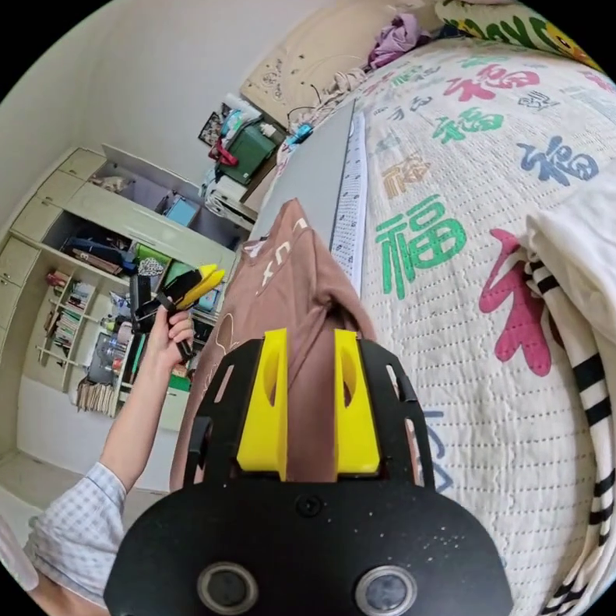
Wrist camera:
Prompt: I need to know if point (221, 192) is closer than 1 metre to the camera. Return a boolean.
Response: False

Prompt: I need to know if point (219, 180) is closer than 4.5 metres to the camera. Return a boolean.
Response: True

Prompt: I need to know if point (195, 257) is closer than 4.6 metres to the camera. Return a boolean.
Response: True

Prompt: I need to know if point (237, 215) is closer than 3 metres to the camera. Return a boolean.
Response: True

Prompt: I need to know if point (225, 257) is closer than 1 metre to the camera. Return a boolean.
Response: False

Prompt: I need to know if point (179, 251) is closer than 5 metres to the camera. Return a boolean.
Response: True

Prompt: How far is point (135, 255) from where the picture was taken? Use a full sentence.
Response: From the viewpoint of this photo, point (135, 255) is 2.4 metres away.

